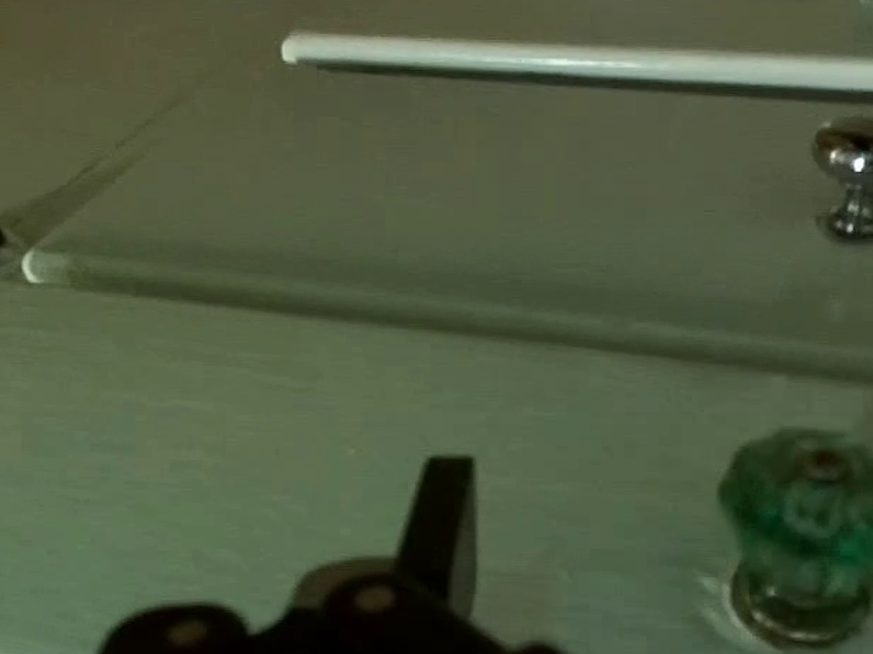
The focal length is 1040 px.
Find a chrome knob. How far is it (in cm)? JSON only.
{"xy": [869, 152], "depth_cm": 26.9}
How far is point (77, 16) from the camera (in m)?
0.504
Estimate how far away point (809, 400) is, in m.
0.224
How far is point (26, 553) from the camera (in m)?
0.203
